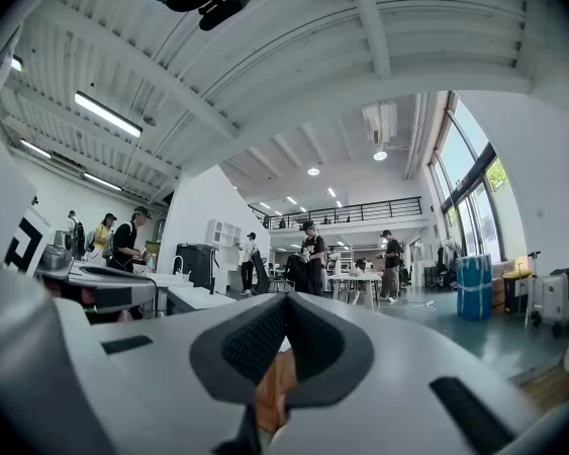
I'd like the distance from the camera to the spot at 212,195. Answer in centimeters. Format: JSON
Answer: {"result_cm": 415.9}
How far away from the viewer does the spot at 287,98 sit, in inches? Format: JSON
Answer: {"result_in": 56.8}
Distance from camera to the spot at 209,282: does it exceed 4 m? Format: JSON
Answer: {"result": false}
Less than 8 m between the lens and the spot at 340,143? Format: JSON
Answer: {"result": true}
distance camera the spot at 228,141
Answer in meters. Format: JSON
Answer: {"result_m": 1.967}
